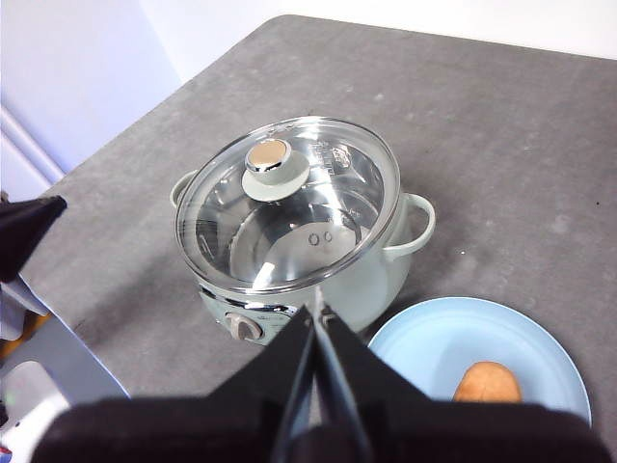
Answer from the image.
the spot at (530, 88) depth (from camera) (centimetres): 66.1
the spot at (266, 104) depth (from camera) (centimetres): 81.0
the spot at (523, 164) depth (from camera) (centimetres): 57.4
the spot at (67, 168) depth (from camera) (centimetres): 144.2
the spot at (254, 363) depth (from camera) (centimetres): 9.2
the spot at (373, 306) depth (from camera) (centimetres): 44.0
